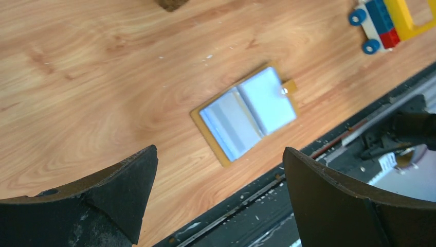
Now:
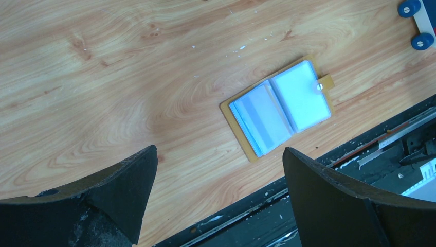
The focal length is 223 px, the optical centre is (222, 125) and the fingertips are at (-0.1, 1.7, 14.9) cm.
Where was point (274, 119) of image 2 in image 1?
[243, 124]
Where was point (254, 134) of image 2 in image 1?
[225, 139]
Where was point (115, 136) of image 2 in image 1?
[84, 151]
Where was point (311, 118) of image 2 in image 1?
[278, 120]
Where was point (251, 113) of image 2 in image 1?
[221, 120]
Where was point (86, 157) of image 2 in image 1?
[52, 174]
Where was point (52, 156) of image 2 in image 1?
[12, 176]
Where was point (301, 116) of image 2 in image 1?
[269, 119]
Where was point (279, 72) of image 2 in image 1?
[246, 79]
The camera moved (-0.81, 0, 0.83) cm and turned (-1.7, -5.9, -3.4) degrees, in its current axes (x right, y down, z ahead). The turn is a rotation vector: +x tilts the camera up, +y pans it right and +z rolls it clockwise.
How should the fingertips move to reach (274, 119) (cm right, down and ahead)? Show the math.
Same point in image 1: (243, 124)
Lens distortion: small
Corrected for the turn = (243, 124) rotated by (1.7, 5.9, 3.4) degrees = (267, 119)
Disparity in x = 267 − 274 = -7 px, too small to triangulate
Depth by eye ≈ 33.2 cm
Right of the camera = (x − centre x) × depth / focal length = (274 − 222) × 33.2 / 223 = 7.7 cm
Down from the camera = (y − centre y) × depth / focal length = (119 − 125) × 33.2 / 223 = -0.9 cm
From the fingertips = (right, down, depth) − fingertips = (7.7, -0.9, 33.2) − (-0.1, 1.7, 14.9) = (7.8, -2.6, 18.3) cm
Between the fingers? no
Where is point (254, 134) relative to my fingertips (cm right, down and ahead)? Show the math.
Same point in image 1: (225, 139)
Lens distortion: small
Corrected for the turn = (225, 139) rotated by (1.7, 5.9, 3.4) degrees = (247, 133)
Disparity in x = 247 − 254 = -7 px, too small to triangulate
Depth by eye ≈ 32.8 cm
Right of the camera = (x − centre x) × depth / focal length = (254 − 222) × 32.8 / 223 = 4.7 cm
Down from the camera = (y − centre y) × depth / focal length = (134 − 125) × 32.8 / 223 = 1.3 cm
From the fingertips = (right, down, depth) − fingertips = (4.7, 1.3, 32.8) − (-0.1, 1.7, 14.9) = (4.8, -0.4, 17.9) cm
Between the fingers? no
